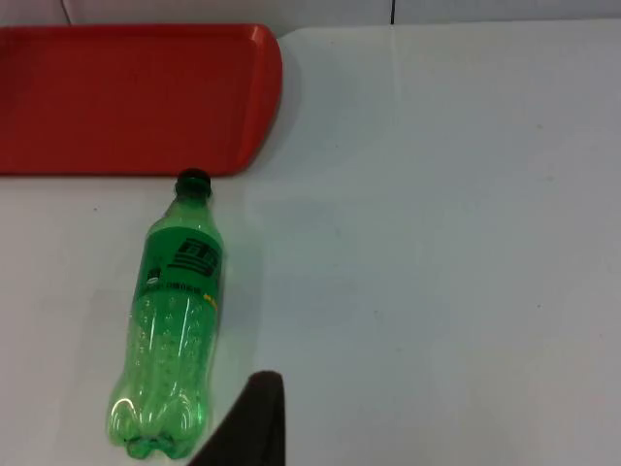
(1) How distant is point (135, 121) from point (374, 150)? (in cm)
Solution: 25.1 cm
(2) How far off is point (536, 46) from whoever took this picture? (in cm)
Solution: 70.0 cm
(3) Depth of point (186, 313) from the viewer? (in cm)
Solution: 41.1 cm
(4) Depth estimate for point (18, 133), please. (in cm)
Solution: 61.3 cm
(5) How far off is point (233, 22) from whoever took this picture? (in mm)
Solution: 737 mm
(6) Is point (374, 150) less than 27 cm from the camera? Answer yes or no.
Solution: no
